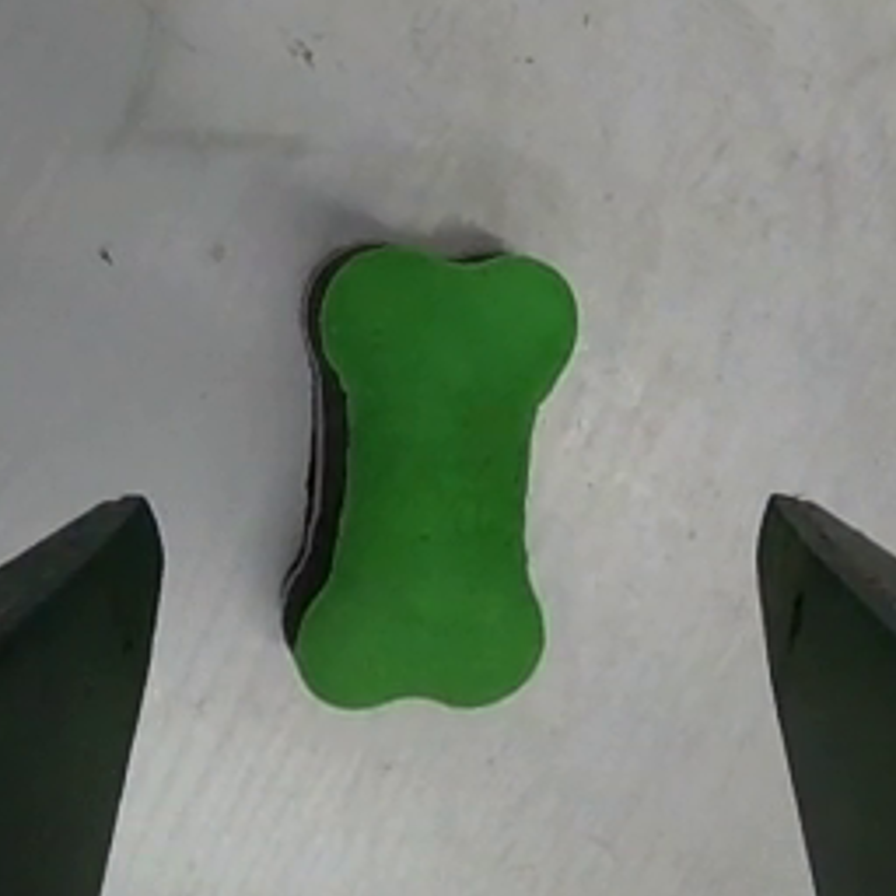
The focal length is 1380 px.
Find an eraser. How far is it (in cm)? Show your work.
Pixel: (432, 484)
Edge pixels: (413, 696), (445, 256)
Size in pixels = sqrt((445 - 413)^2 + (696 - 256)^2) = 441 px
Real size ≈ 6.8 cm
Depth = focal length * real size / size in pixels = 1380 * 6.8 / 441 = 21.3 cm
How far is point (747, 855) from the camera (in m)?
0.260
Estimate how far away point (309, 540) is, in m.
0.219
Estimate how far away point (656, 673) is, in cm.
24.7
